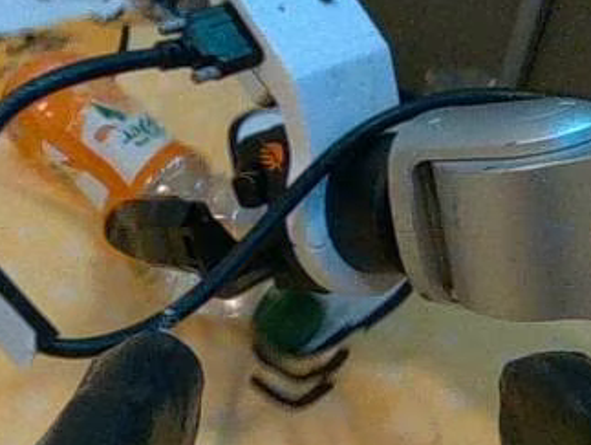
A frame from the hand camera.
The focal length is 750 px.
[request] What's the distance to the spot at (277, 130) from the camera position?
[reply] 23.9cm.
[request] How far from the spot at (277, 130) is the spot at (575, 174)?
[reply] 10.0cm.
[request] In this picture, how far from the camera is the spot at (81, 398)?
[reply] 7.8cm.
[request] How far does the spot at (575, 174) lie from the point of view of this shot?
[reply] 17.0cm.
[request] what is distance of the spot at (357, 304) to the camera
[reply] 28.9cm.
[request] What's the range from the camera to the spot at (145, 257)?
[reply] 28.0cm.
